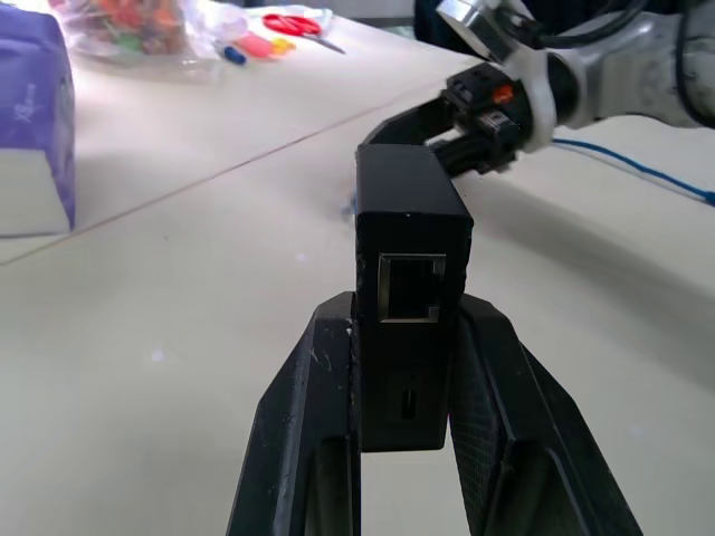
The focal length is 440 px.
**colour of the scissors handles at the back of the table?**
Red

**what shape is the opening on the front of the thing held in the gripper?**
It's a roughly square socket with a metal rim.

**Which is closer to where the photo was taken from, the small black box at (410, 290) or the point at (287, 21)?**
small black box at (410, 290)

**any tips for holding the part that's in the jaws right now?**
Grip it firmly by its flat sides and keep the fingers clear of the port on its end.

